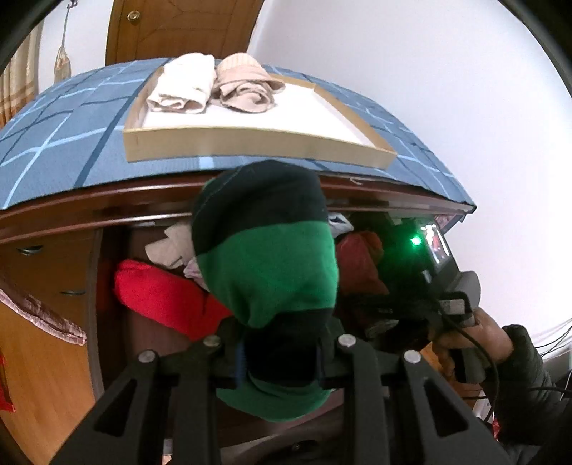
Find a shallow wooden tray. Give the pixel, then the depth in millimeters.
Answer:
[250,147], 177 millimeters

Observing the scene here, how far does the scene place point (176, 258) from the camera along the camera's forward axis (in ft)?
0.841

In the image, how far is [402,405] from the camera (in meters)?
0.050

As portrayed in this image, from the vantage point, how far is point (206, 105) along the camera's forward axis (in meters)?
0.229

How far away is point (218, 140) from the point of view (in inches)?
6.32

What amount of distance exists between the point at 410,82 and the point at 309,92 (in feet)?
1.619

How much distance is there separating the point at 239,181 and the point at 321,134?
0.244 meters

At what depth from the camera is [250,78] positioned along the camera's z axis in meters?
0.207

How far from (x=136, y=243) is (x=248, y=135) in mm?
221

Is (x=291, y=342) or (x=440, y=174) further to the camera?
(x=440, y=174)

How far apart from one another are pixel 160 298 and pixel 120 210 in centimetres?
10.0

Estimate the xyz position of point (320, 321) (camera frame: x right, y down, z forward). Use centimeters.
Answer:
(1.6, 2.8, 7.9)

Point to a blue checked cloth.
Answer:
(64,136)

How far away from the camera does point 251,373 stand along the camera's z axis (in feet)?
0.292

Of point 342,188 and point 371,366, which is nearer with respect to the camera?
point 371,366

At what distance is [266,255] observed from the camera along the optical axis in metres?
0.075

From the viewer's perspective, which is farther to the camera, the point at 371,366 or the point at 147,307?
the point at 147,307

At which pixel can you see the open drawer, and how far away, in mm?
[118,247], 226 mm

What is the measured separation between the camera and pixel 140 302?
0.197m

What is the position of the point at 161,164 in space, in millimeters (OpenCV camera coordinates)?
(-94, -65, 149)
